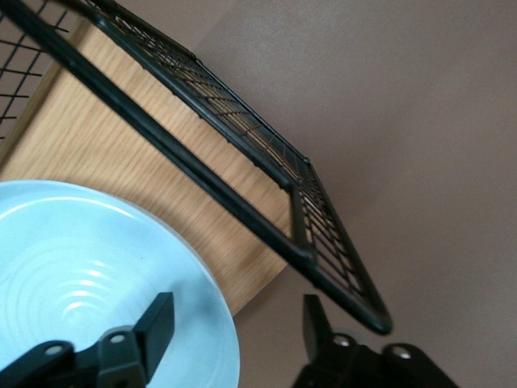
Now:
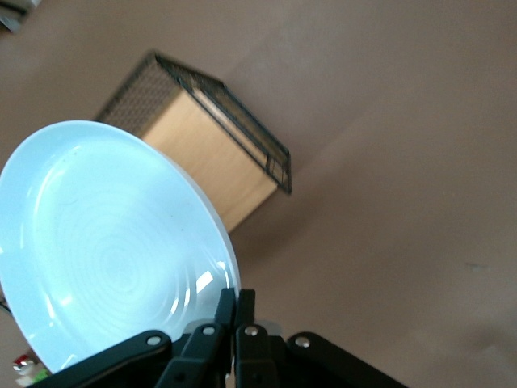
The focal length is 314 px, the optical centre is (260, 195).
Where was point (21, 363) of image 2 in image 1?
out of view
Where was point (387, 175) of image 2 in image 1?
[472, 189]
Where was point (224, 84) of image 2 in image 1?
[198, 59]
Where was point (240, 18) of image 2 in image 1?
out of view
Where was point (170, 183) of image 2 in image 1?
moved
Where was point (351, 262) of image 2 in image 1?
[416, 326]
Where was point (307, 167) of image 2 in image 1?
[340, 185]
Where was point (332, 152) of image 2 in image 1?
[380, 158]
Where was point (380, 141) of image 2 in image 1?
[459, 135]
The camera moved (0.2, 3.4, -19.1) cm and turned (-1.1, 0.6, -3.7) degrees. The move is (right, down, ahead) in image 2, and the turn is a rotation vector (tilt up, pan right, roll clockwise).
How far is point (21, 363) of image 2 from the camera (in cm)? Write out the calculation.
Match in image 1: out of view, so can't triangulate
Estimated depth ≈ 63.9 cm
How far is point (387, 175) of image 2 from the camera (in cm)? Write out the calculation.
Match in image 1: (472, 189)
Lens distortion: small
Without the rotation = (472, 189) rotated by (1.1, -0.6, 3.7) degrees = (467, 197)
Shift in x = 467 - 387 = 80 px
Pixels from centre = 467 - 260 = 207 px
Depth = (focal length * move right - pixels from centre * move ahead) / shift = (314 * 0.2 - 207 * (-19.1)) / 80 = (62.8 - (-3953.7)) / 80 = 4016.5 / 80 = 50.2 cm
